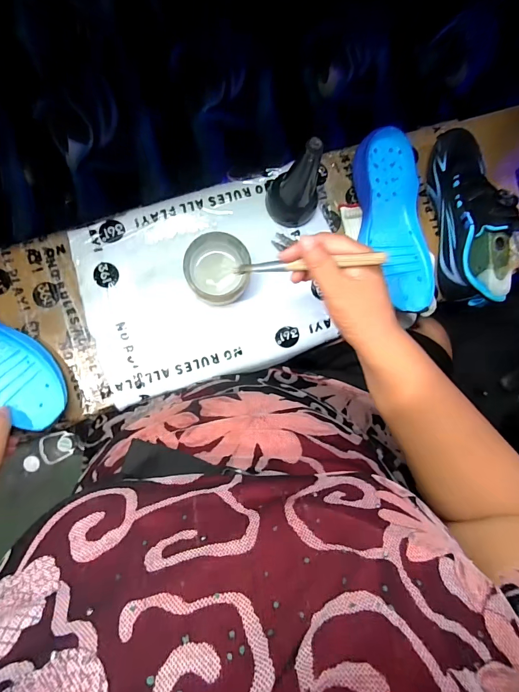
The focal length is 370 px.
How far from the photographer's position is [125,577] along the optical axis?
0.605 feet

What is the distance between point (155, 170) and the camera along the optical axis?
1.823 ft

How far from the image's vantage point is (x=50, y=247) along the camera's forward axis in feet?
1.584

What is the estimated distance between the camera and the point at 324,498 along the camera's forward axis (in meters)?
0.236

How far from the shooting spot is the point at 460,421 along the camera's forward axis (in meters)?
0.315

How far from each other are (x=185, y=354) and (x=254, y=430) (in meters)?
0.190

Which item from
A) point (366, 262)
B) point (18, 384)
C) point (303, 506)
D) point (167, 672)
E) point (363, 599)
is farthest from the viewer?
point (18, 384)

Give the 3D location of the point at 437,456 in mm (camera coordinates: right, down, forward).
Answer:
(159, 99, 327)

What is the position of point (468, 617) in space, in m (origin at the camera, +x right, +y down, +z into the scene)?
(0.103, 0.134, 0.180)

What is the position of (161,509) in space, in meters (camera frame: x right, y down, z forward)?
(-0.060, 0.100, 0.224)

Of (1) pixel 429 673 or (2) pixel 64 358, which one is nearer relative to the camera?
(1) pixel 429 673

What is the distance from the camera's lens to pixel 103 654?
0.508 ft

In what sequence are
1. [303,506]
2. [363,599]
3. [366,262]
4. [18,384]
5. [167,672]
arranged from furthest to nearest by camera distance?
1. [18,384]
2. [366,262]
3. [303,506]
4. [363,599]
5. [167,672]

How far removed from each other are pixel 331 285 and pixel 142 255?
286 millimetres

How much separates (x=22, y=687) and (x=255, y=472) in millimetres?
184

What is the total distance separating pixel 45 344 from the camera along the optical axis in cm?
47.5

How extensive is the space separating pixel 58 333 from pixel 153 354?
0.414 feet

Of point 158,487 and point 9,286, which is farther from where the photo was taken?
point 9,286

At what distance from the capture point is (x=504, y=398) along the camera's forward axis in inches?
25.55

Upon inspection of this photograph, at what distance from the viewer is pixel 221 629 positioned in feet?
0.550

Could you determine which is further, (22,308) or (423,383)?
(22,308)

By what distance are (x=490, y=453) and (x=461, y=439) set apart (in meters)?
0.027

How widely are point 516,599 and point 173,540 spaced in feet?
0.693
